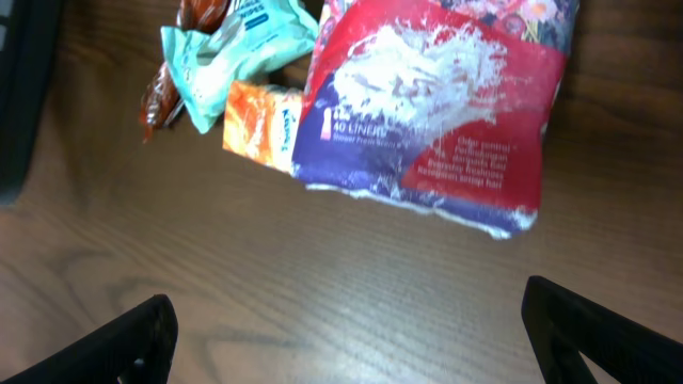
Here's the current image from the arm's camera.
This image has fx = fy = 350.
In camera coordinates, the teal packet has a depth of 9 in.
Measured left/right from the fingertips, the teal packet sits 2 in left.
